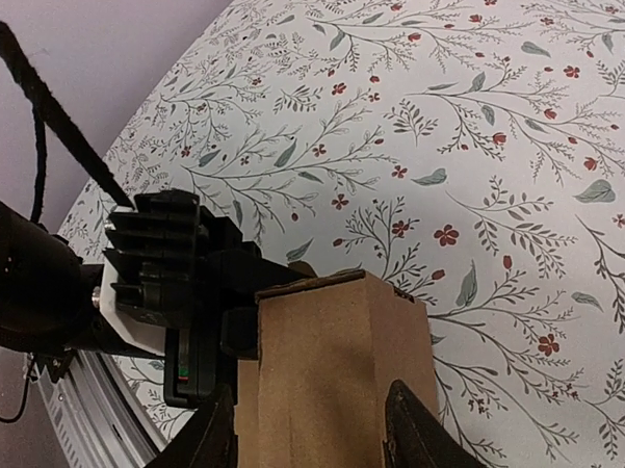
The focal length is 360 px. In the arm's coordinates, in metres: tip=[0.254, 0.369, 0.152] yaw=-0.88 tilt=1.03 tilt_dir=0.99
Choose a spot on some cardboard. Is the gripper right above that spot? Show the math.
Cardboard: pixel (340, 335)
Going straight down, the gripper lands at: (337, 398)
Error right in the image ≈ 0.002 m
Error up in the image ≈ 0.023 m
Image right, in the arm's axes = (cos(yaw), sin(yaw)) = (cos(-0.88), sin(-0.88)) = (0.637, -0.771)
Image up, in the arm's axes = (-sin(yaw), cos(yaw)) = (0.771, 0.637)
Move = error right × image right + error up × image up = 0.002 × (0.637, -0.771) + 0.023 × (0.771, 0.637) = (0.019, 0.013) m
New position = tip + move = (0.254, 0.369) + (0.019, 0.013) = (0.273, 0.382) m
Length of the move = √(0.019² + 0.013²) = 0.023 m
Lined up (within 0.02 m)? 0.023 ≥ 0.02, so no
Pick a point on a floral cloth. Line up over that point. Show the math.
Floral cloth: pixel (421, 127)
Going straight down, the gripper lands at: (337, 398)
Error right in the image ≈ 0.045 m
Error up in the image ≈ 0.208 m
Image right, in the arm's axes = (cos(yaw), sin(yaw)) = (cos(-0.88), sin(-0.88)) = (0.637, -0.771)
Image up, in the arm's axes = (-sin(yaw), cos(yaw)) = (0.771, 0.637)
Move = error right × image right + error up × image up = 0.045 × (0.637, -0.771) + 0.208 × (0.771, 0.637) = (0.189, 0.098) m
New position = tip + move = (0.254, 0.369) + (0.189, 0.098) = (0.443, 0.467) m
Length of the move = √(0.189² + 0.098²) = 0.213 m
Lined up already (within 0.02 m)? 0.213 ≥ 0.02, so no
